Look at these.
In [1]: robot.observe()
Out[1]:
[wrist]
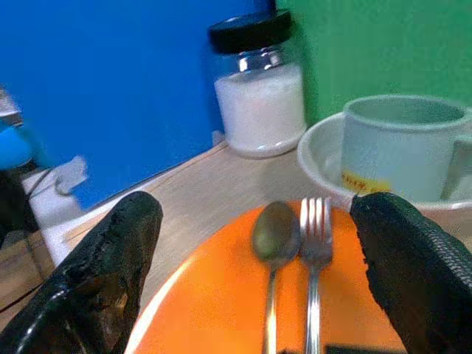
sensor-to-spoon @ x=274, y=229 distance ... 0.24 m
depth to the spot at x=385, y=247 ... 0.08 m
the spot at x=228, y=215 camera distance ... 0.30 m
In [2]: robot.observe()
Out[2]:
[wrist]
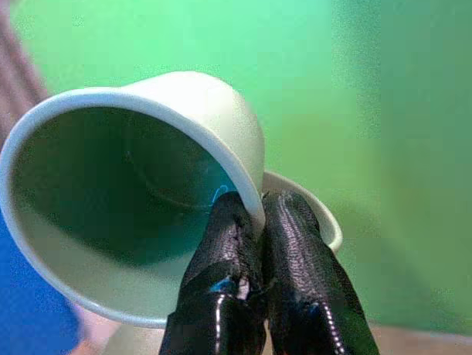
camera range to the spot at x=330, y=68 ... 0.22 m
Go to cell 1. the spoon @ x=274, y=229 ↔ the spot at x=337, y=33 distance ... 0.23 m
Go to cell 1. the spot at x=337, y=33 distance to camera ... 0.32 m
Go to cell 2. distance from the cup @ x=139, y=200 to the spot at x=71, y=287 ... 0.06 m
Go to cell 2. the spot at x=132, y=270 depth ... 0.12 m
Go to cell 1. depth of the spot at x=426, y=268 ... 0.06 m
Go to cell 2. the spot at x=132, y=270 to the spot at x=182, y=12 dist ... 0.23 m
